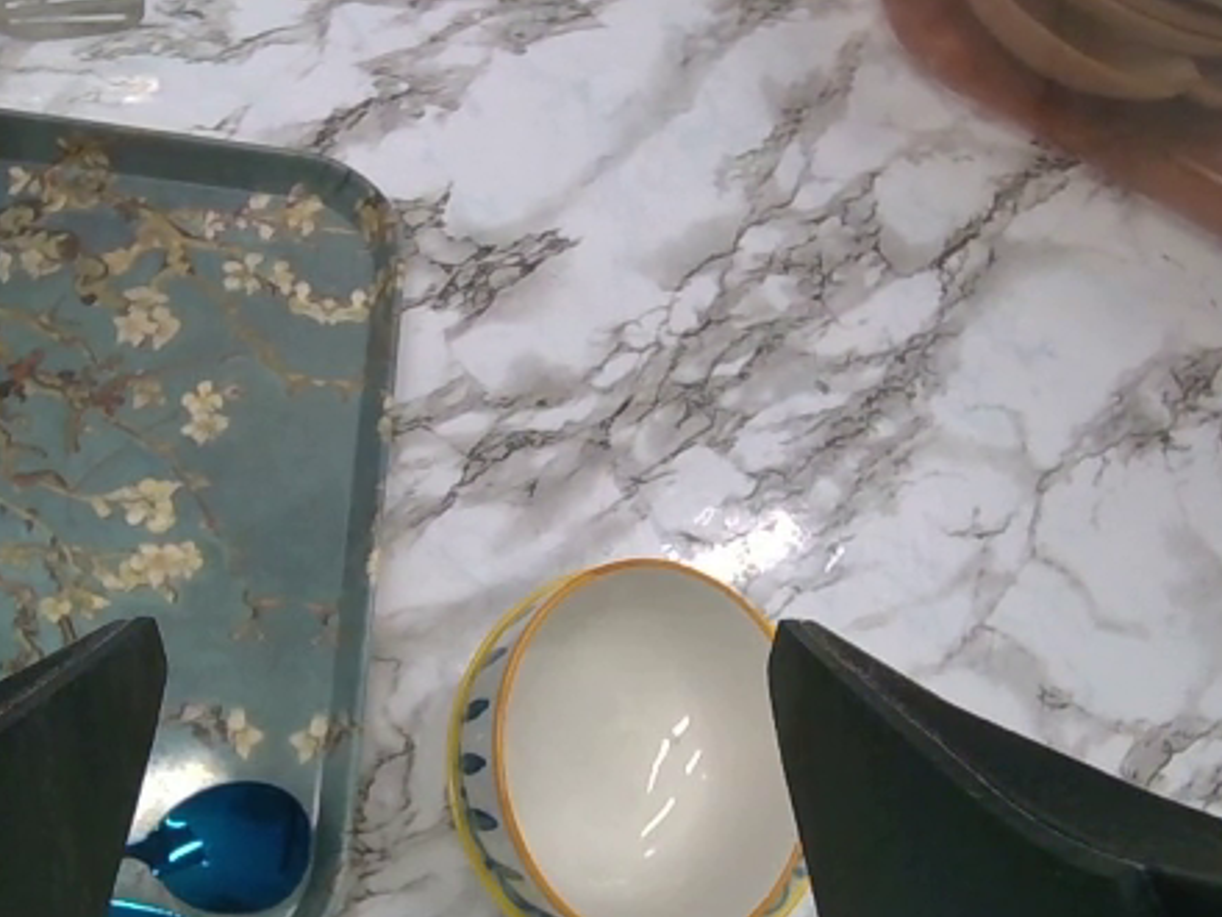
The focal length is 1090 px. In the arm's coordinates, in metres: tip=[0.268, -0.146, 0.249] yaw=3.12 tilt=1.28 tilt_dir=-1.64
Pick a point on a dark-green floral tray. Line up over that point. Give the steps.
Dark-green floral tray: pixel (31, 443)
Going straight down, the gripper lands at: (383, 840)
Gap right in the image ≈ -0.130 m
Gap up in the image ≈ 0.130 m
Image right, in the arm's axes = (cos(yaw), sin(yaw)) = (cos(3.12), sin(3.12)) = (-1.000, 0.022)
Image up, in the arm's axes = (-sin(yaw), cos(yaw)) = (-0.022, -1.000)
Move = gap right × image right + gap up × image up = -0.130 × (-1.000, 0.022) + 0.130 × (-0.022, -1.000) = (0.127, -0.133) m
New position = tip + move = (0.268, -0.146) + (0.127, -0.133) = (0.395, -0.279) m
Length of the move = √(0.127² + (-0.133)²) = 0.184 m
Already lined up (within 0.02 m)? 0.184 ≥ 0.02, so no
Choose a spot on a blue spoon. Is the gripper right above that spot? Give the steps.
Blue spoon: pixel (212, 846)
Going straight down, the gripper lands at: (383, 840)
Gap right in the image ≈ -0.053 m
Gap up in the image ≈ -0.006 m
Image right, in the arm's axes = (cos(yaw), sin(yaw)) = (cos(3.12), sin(3.12)) = (-1.000, 0.022)
Image up, in the arm's axes = (-sin(yaw), cos(yaw)) = (-0.022, -1.000)
Move = gap right × image right + gap up × image up = -0.053 × (-1.000, 0.022) + (-0.006) × (-0.022, -1.000) = (0.053, 0.005) m
New position = tip + move = (0.268, -0.146) + (0.053, 0.005) = (0.321, -0.141) m
Length of the move = √(0.053² + 0.005²) = 0.053 m
Lined up (within 0.02 m)? 0.053 ≥ 0.02, so no
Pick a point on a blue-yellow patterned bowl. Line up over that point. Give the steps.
Blue-yellow patterned bowl: pixel (648, 762)
Going straight down, the gripper lands at: (383, 840)
Gap right in the image ≈ 0.089 m
Gap up in the image ≈ 0.027 m
Image right, in the arm's axes = (cos(yaw), sin(yaw)) = (cos(3.12), sin(3.12)) = (-1.000, 0.022)
Image up, in the arm's axes = (-sin(yaw), cos(yaw)) = (-0.022, -1.000)
Move = gap right × image right + gap up × image up = 0.089 × (-1.000, 0.022) + 0.027 × (-0.022, -1.000) = (-0.090, -0.025) m
New position = tip + move = (0.268, -0.146) + (-0.090, -0.025) = (0.178, -0.171) m
Length of the move = √((-0.090)² + (-0.025)²) = 0.093 m
Already lined up (within 0.02 m)? 0.093 ≥ 0.02, so no
